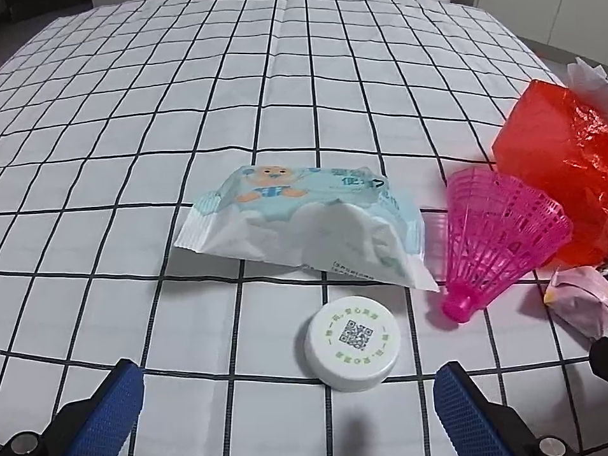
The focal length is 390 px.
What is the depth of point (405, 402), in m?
0.145
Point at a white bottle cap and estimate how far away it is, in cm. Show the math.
Position in the image: (354, 341)
Edge pixels: (339, 299), (366, 389)
Size in pixels = √((366 - 339)² + (389 - 299)²) = 94 px
Physical size ≈ 3.9 cm
Depth = focal length · physical size / size in pixels = 390 · 3.9 / 94 = 16.2 cm
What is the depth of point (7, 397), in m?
0.139
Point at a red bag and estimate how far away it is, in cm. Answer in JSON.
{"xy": [605, 174], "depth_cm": 14.0}
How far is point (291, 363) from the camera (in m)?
0.156
